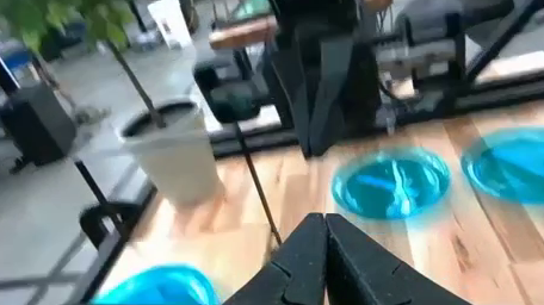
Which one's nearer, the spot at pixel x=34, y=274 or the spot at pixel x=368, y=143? The spot at pixel x=368, y=143
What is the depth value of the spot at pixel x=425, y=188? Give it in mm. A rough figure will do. 488 mm
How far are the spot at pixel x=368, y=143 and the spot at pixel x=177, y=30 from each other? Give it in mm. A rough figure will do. 5058 mm
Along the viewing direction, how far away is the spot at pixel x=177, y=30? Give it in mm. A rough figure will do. 5215 mm
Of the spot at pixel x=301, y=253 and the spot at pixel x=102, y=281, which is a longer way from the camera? The spot at pixel x=102, y=281
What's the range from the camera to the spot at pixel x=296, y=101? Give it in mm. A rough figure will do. 236 mm
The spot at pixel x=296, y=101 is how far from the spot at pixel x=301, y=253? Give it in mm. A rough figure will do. 167 mm
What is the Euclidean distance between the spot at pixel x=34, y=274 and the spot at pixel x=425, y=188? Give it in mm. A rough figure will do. 2290 mm
